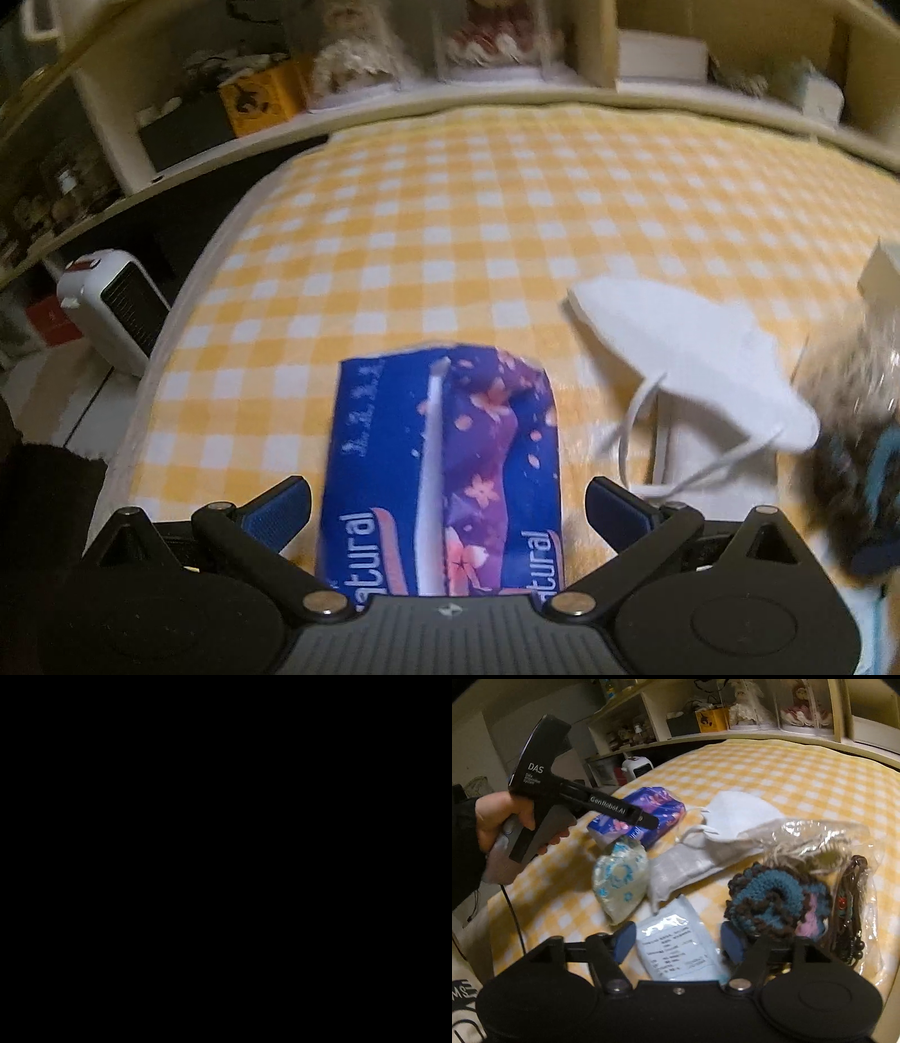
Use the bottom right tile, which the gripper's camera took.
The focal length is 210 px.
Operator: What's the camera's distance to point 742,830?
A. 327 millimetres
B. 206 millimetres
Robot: B
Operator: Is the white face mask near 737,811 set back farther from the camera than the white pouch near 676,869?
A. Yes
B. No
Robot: A
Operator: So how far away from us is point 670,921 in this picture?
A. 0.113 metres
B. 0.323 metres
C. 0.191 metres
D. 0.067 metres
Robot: C
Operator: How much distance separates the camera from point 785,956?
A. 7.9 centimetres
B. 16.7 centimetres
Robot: A
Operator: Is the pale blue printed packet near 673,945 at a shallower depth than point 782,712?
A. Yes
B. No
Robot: A
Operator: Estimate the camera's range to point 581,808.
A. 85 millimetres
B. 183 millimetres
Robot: B
